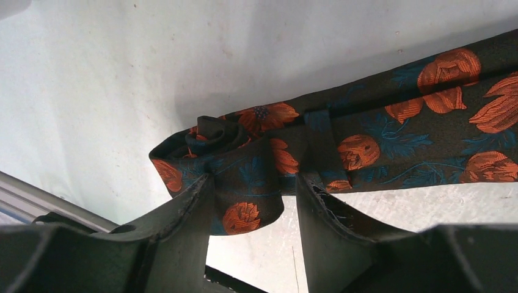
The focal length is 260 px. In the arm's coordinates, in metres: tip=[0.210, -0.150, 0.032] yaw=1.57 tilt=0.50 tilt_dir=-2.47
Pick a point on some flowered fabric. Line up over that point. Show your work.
Flowered fabric: pixel (410, 128)
Going straight down, the gripper lands at: (256, 178)
Offset right in the picture ≈ 0.072 m
Offset up in the picture ≈ 0.037 m
Picture right, in the arm's axes = (cos(yaw), sin(yaw)) = (cos(1.57), sin(1.57)) = (0.001, 1.000)
Picture up, in the arm's axes = (-sin(yaw), cos(yaw)) = (-1.000, 0.001)
Move = offset right * picture right + offset up * picture up = 0.072 * (0.001, 1.000) + 0.037 * (-1.000, 0.001) = (-0.037, 0.072) m
Target = tip + move = (0.210, -0.150) + (-0.037, 0.072) = (0.173, -0.078) m
Distance to move = sqrt((-0.037)^2 + 0.072^2) = 0.081 m
Already lined up (within 0.02 m)? 0.081 >= 0.02, so no
